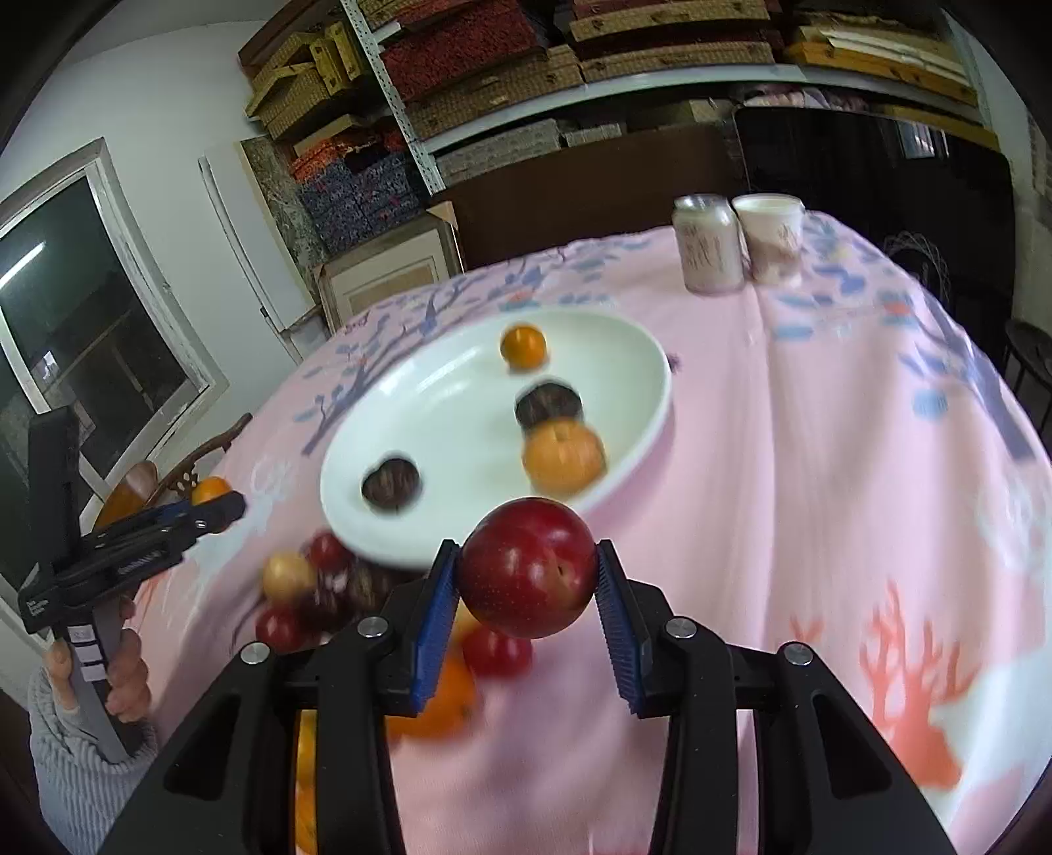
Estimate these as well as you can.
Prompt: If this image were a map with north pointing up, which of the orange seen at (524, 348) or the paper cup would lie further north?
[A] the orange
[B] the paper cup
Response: B

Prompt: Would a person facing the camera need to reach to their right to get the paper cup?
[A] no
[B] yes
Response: A

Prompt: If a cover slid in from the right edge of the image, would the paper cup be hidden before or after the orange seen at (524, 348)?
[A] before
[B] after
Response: A

